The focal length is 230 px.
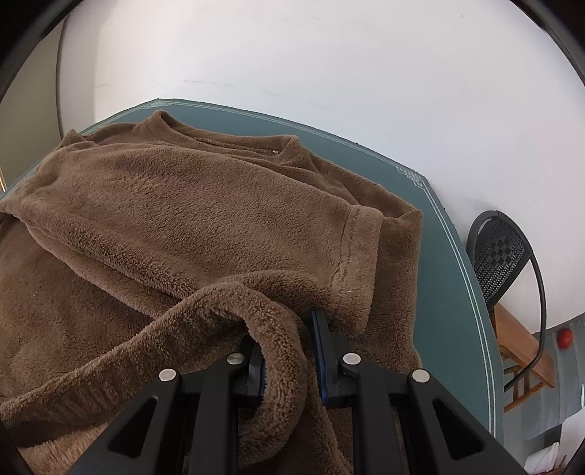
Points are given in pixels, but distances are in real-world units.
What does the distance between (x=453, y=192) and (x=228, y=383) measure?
659mm

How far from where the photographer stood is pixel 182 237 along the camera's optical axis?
137 millimetres

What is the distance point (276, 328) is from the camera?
0.276ft

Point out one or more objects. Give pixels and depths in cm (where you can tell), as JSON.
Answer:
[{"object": "mat", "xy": [449, 277], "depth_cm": 24.1}, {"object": "black mesh chair", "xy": [504, 255]}, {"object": "cuffed sleeve", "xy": [358, 263], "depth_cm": 14.7}, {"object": "wooden bench", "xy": [527, 350]}, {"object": "collar", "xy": [219, 140], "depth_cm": 26.9}, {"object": "sweater", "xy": [182, 204], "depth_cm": 15.4}]

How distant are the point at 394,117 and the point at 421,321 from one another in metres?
0.445

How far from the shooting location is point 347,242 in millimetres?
161

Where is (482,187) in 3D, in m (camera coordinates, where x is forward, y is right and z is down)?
(0.446, 0.528, -0.185)

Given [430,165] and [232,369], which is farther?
[430,165]

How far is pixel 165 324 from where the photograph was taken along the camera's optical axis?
90mm

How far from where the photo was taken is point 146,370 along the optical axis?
0.082m

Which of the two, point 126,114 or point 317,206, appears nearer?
point 317,206

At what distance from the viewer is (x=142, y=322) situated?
0.381 feet

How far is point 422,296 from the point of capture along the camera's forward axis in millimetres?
205

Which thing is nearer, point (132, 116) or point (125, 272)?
point (125, 272)

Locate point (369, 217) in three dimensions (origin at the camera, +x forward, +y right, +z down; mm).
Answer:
(169, 60, -29)

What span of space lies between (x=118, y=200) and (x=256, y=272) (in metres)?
0.140

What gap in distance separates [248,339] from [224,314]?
0.63 inches

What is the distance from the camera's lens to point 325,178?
0.880 ft
